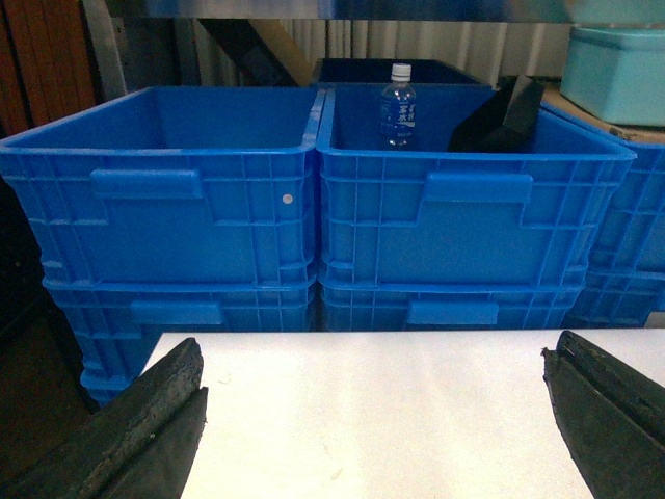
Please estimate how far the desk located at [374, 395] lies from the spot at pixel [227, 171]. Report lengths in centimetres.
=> I get 26.0 centimeters.
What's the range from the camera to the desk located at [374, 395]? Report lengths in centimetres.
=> 40.9 centimeters.
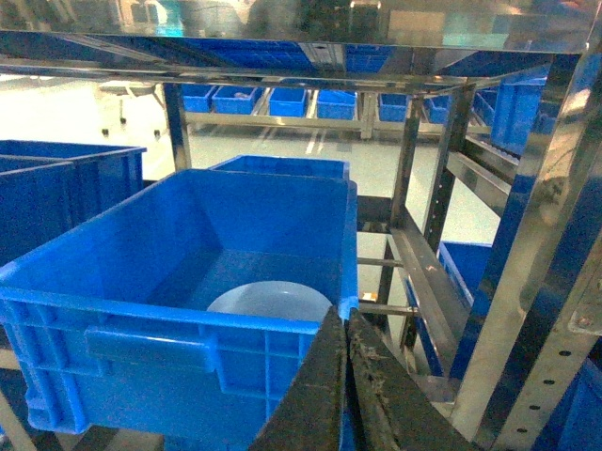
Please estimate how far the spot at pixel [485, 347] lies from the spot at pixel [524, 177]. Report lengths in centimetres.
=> I get 17.9 centimeters.
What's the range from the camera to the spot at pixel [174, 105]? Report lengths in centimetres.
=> 106.3 centimeters.
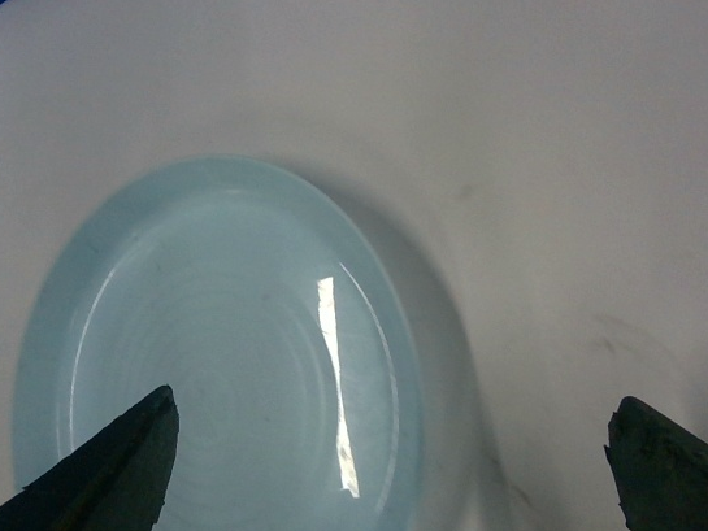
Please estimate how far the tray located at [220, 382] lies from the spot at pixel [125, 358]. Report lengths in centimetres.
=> I get 5.1 centimeters.
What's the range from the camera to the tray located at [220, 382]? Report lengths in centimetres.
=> 18.7 centimeters.
